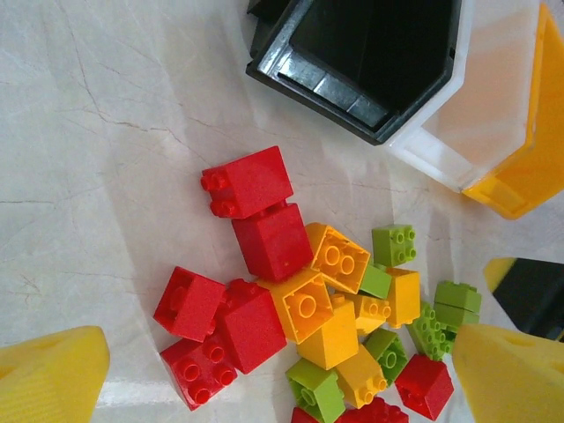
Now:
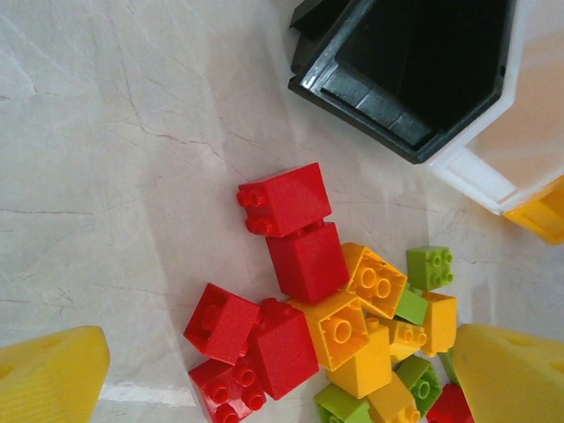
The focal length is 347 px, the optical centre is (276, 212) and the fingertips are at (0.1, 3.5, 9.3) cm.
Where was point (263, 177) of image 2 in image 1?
[226, 161]
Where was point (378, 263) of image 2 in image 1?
[341, 241]
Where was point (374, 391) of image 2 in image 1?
[341, 362]
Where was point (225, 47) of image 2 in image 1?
[182, 33]
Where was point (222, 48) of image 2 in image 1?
[179, 34]
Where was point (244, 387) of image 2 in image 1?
[214, 363]
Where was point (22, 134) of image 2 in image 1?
out of view
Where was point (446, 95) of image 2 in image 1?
[401, 78]
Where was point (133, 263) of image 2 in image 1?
[98, 250]
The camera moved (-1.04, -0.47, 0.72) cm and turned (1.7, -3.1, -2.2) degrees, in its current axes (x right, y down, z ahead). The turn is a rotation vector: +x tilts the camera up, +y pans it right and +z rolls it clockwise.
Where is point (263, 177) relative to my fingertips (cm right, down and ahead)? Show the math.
Match in image 1: (226, 161)
Lens distortion: small
Corrected for the turn = (226, 161) rotated by (-1.7, 3.1, 2.2) degrees = (247, 170)
Disparity in x = 247 − 263 = -16 px
Pixels from centre = 247 − 276 = -29 px
Depth = (focal length × move right − pixels from centre × move ahead) / disparity = (347 × (-1.04) − (-29) × 0.72) / (-16) = (-360.88 − (-20.88)) / (-16) = -340 / (-16) = 21.2 cm
Right of the camera = (x − centre x) × depth / focal length = (263 − 276) × 21.2 / 347 = -0.8 cm
Down from the camera = (y − centre y) × depth / focal length = (177 − 212) × 21.2 / 347 = -2.1 cm
From the fingertips = (right, down, depth) − fingertips = (-0.8, -2.1, 21.2) − (0.1, 3.5, 9.3) = (-0.9, -5.6, 11.9) cm
Between the fingers? no
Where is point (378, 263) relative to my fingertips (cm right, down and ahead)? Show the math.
Match in image 1: (341, 241)
Lens distortion: small
Corrected for the turn = (341, 241) rotated by (-1.7, 3.1, 2.2) degrees = (359, 255)
Disparity in x = 359 − 378 = -19 px
Pixels from centre = 359 − 276 = 83 px
Depth = (focal length × move right − pixels from centre × move ahead) / disparity = (347 × (-1.04) − 83 × 0.72) / (-19) = (-360.88 − 59.76) / (-19) = -420.64 / (-19) = 22.1 cm
Right of the camera = (x − centre x) × depth / focal length = (378 − 276) × 22.1 / 347 = 6.5 cm
Down from the camera = (y − centre y) × depth / focal length = (263 − 212) × 22.1 / 347 = 3.2 cm
From the fingertips = (right, down, depth) − fingertips = (6.5, 3.2, 22.1) − (0.1, 3.5, 9.3) = (6.4, -0.3, 12.8) cm
Between the fingers? no
